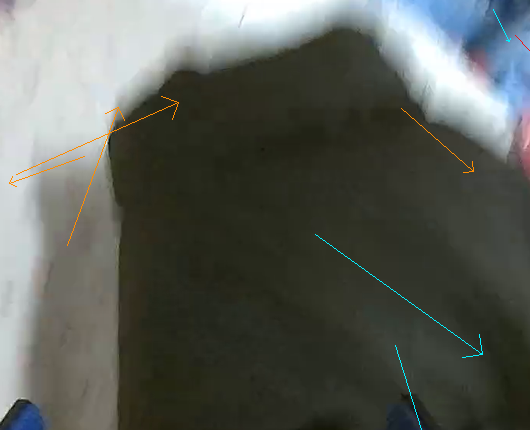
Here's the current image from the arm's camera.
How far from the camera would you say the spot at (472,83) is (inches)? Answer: Its depth is about 37.9 inches.
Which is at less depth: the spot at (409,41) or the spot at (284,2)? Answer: The spot at (284,2) is closest.
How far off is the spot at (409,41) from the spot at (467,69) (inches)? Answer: roughly 8.4 inches
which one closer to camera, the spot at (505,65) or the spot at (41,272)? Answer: The closer one is the spot at (41,272).
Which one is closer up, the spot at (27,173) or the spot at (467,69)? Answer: Pretty sure it's the spot at (27,173).
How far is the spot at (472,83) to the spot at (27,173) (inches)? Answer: Estimated: 37.7 inches.
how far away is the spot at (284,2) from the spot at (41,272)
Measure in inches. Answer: It comes to 24.2 inches.
